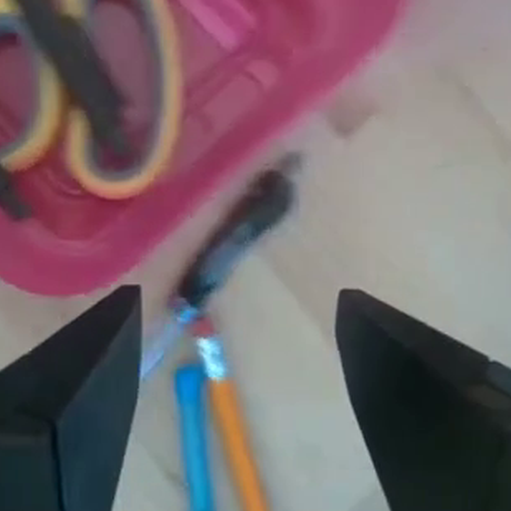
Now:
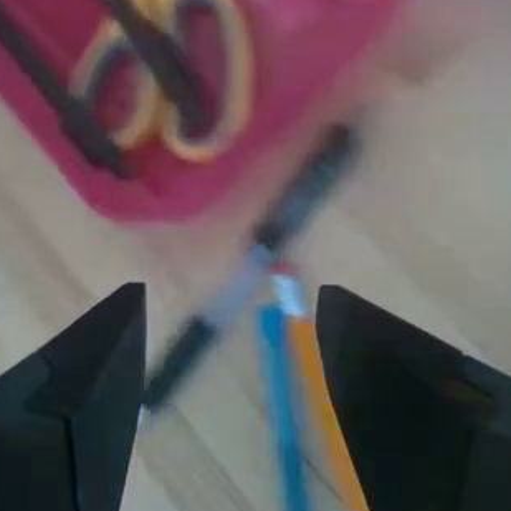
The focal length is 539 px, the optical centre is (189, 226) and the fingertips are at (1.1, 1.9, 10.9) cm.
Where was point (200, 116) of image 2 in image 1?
[118, 138]
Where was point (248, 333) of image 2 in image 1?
[165, 398]
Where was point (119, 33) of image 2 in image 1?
[9, 6]
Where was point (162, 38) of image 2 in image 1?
[70, 22]
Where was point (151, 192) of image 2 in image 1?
[52, 239]
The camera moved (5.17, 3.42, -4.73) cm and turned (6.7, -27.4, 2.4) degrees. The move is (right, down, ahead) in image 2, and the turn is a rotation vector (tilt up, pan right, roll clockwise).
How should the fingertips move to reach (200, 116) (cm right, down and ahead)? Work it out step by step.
Same point in image 1: (118, 138)
Lens distortion: small
Corrected for the turn = (118, 138) rotated by (-6.7, 27.4, -2.4) degrees = (381, 198)
Disparity in x = 381 - 200 = 181 px
Pixels from centre = 381 - 189 = 192 px
Depth = (focal length * move right - pixels from centre * move ahead) / disparity = (539 * 5.17 - 192 * (-4.73)) / 181 = (2786.63 - (-908.16)) / 181 = 3694.79 / 181 = 20.4 cm
Right of the camera = (x - centre x) * depth / focal length = (200 - 189) * 20.4 / 539 = 0.4 cm
Down from the camera = (y - centre y) * depth / focal length = (116 - 226) * 20.4 / 539 = -4.2 cm
From the fingertips = (right, down, depth) - fingertips = (0.4, -4.2, 20.4) - (1.1, 1.9, 10.9) = (-0.7, -6.1, 9.5) cm
If I closed now, would that point be between the fingertips? no
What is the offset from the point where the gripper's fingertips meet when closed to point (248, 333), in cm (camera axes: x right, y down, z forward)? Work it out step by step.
Same point in image 1: (165, 398)
Lens distortion: small
Corrected for the turn = (165, 398) rotated by (-6.7, 27.4, -2.4) degrees = (455, 490)
Disparity in x = 455 - 248 = 207 px
Pixels from centre = 455 - 189 = 266 px
Depth = (focal length * move right - pixels from centre * move ahead) / disparity = (539 * 5.17 - 266 * (-4.73)) / 207 = (2786.63 - (-1258.18)) / 207 = 4044.81 / 207 = 19.5 cm
Right of the camera = (x - centre x) * depth / focal length = (248 - 189) * 19.5 / 539 = 2.1 cm
Down from the camera = (y - centre y) * depth / focal length = (333 - 226) * 19.5 / 539 = 3.9 cm
From the fingertips = (right, down, depth) - fingertips = (2.1, 3.9, 19.5) - (1.1, 1.9, 10.9) = (1.0, 2.0, 8.6) cm
If I closed now, would that point be between the fingertips? no
